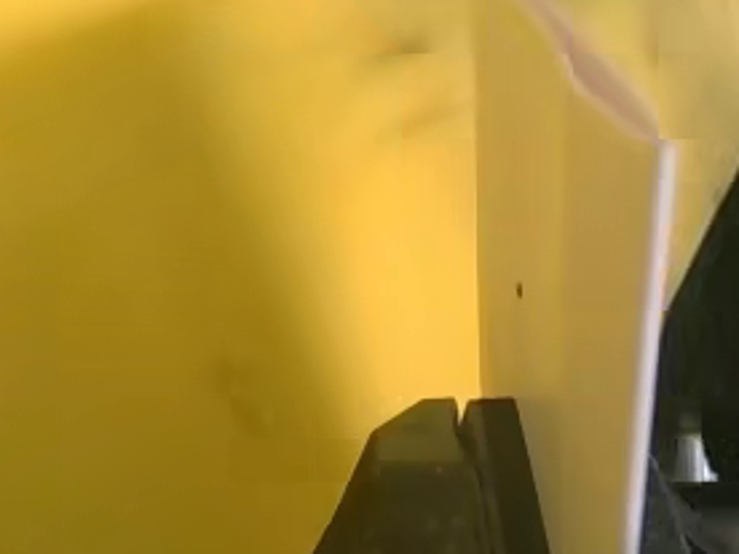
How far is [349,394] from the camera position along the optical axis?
5.13 inches

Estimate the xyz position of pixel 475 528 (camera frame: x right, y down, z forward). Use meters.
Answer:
(0.007, 0.017, 0.069)

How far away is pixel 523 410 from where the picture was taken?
7.8 cm

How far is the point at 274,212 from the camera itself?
0.411ft

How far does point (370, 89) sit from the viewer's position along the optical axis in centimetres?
14.7

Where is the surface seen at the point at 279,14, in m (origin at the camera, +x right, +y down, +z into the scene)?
(-0.011, -0.032, 0.134)

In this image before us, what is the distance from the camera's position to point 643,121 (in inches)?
2.24

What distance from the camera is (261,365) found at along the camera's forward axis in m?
0.118

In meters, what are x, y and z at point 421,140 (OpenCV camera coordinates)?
(0.008, -0.020, 0.157)

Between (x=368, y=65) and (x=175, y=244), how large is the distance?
0.049 m

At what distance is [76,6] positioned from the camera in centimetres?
10.7

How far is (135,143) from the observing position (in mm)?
110

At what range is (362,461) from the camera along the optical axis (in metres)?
0.079
